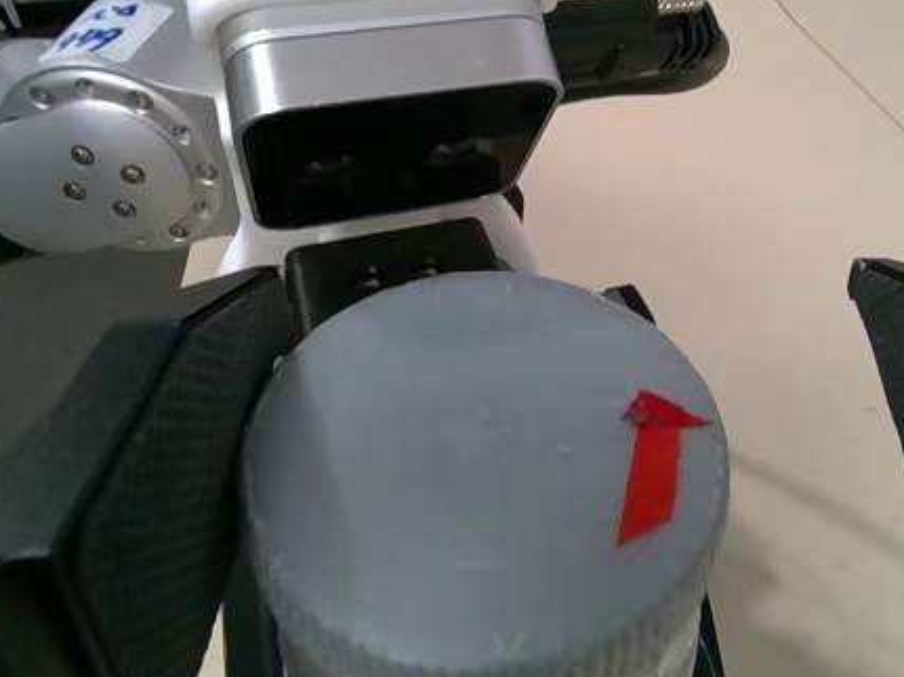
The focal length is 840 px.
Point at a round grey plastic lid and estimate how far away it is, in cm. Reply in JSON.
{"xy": [442, 440], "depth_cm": 7.4}
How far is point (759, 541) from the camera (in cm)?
26.7
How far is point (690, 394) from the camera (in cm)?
7.7
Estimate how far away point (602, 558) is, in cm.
6.6
